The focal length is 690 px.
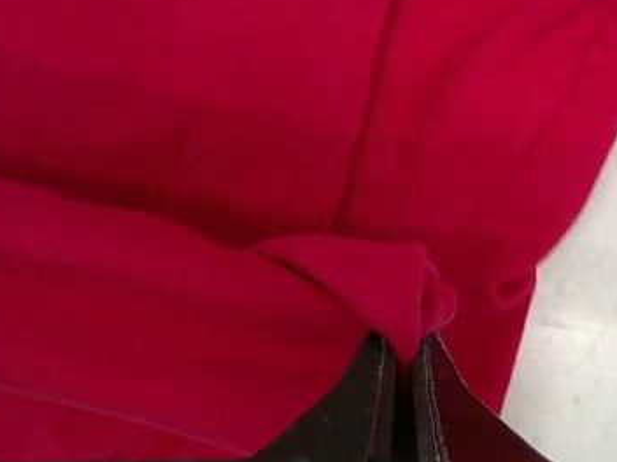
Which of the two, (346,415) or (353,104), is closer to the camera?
(346,415)

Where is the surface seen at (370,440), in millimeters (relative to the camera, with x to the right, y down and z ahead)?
(8, 26, 86)

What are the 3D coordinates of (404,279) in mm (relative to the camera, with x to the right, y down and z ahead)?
(20, 10, 142)

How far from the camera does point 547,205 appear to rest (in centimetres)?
20.1

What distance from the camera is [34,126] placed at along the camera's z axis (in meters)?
0.221

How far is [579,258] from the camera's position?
0.708 ft

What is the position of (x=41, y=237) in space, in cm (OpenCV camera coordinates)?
(-6.6, 0.2, 18.3)

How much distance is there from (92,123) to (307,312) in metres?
0.099

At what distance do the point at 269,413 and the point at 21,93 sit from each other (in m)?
0.125

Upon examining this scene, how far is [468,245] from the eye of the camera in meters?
0.204

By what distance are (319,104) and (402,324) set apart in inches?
3.59

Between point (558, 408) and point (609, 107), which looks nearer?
point (609, 107)

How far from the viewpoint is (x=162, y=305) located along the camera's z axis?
0.175m

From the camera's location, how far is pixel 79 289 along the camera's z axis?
0.182 metres

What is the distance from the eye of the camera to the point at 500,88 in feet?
0.650

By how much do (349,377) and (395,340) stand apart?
0.024 meters

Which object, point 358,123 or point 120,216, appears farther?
point 358,123

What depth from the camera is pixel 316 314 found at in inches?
6.28

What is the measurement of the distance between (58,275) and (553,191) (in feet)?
0.454

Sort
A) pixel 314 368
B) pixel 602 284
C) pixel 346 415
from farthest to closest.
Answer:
pixel 602 284, pixel 314 368, pixel 346 415

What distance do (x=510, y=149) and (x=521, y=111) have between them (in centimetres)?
1.2

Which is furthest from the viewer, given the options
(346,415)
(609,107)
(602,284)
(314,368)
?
(602,284)

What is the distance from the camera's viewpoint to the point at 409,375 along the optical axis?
0.410 feet
